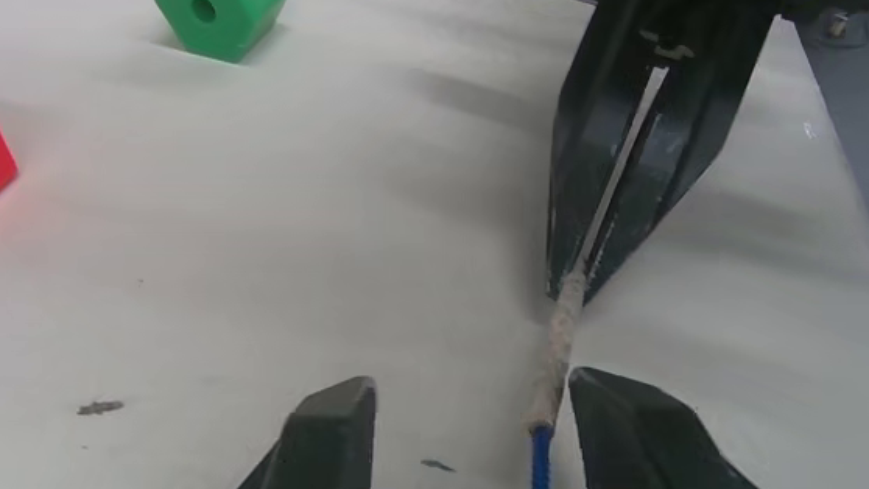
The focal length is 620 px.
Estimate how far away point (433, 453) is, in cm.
11.1
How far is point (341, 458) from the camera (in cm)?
7.0
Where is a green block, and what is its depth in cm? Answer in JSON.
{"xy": [221, 7], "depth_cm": 17.6}
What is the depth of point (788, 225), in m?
0.164
